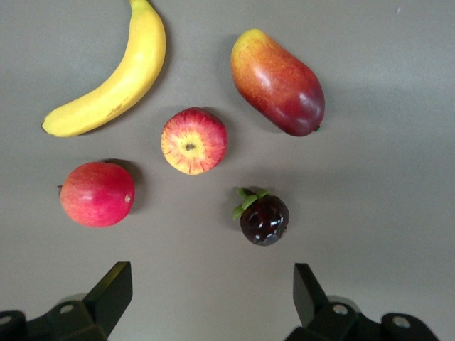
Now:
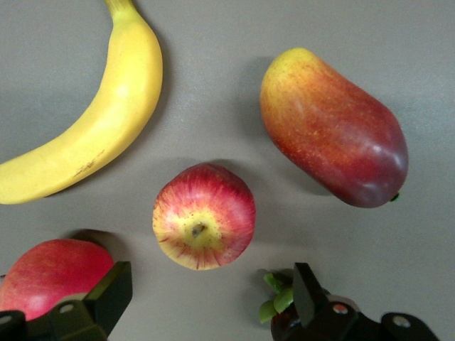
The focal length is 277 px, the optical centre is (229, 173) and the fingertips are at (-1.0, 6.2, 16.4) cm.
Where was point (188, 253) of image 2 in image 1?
[184, 161]
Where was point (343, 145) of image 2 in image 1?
[279, 92]
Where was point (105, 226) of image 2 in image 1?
[125, 156]
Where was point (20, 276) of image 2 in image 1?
[76, 179]
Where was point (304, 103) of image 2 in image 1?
[255, 65]
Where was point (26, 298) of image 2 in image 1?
[82, 191]
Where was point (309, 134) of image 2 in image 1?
[258, 85]
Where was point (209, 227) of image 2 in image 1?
[197, 145]
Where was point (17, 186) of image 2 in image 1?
[69, 122]
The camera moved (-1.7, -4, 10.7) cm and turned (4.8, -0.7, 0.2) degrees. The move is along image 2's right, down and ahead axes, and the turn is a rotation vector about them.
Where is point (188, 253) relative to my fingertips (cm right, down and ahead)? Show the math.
In image 1: (184, 161)
Lens distortion: small
Corrected for the turn = (184, 161) rotated by (-4.8, 0.7, -0.2) degrees = (187, 184)
Shift in y = 184 - 253 = -69 px
Pixels from centre = 184 - 173 = 11 px
Depth = (focal length · move down - pixels from centre · move ahead) / shift = (277 · (-4) - 11 · 10.7) / (-69) = (-1108 - 117.7) / (-69) = -1225.7 / (-69) = 17.8 cm
Right of the camera = (x - centre x) · depth / focal length = (188 - 229) · 17.8 / 277 = -2.6 cm
Down from the camera = (y - centre y) · depth / focal length = (253 - 173) · 17.8 / 277 = 5.1 cm
Offset = (right, down, depth) - fingertips = (-2.6, 5.1, 17.8) - (-1.0, 6.2, 16.4) = (-1.6, -1.1, 1.4) cm
Between the fingers? maybe
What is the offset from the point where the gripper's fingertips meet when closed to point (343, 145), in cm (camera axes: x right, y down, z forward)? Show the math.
In image 1: (279, 92)
Lens distortion: small
Corrected for the turn = (279, 92) rotated by (-4.8, 0.7, -0.2) degrees = (281, 116)
Shift in x = 281 - 343 = -62 px
Pixels from centre = 281 - 229 = 52 px
Depth = (focal length · move right - pixels from centre · move ahead) / shift = (277 · (-1.7) - 52 · 10.7) / (-62) = (-470.9 - 556.4) / (-62) = -1027.3 / (-62) = 16.6 cm
Right of the camera = (x - centre x) · depth / focal length = (343 - 229) · 16.6 / 277 = 6.8 cm
Down from the camera = (y - centre y) · depth / focal length = (145 - 173) · 16.6 / 277 = -1.7 cm
Offset = (right, down, depth) - fingertips = (6.8, -1.7, 16.6) - (-1.0, 6.2, 16.4) = (7.8, -7.9, 0.2) cm
Between the fingers? no
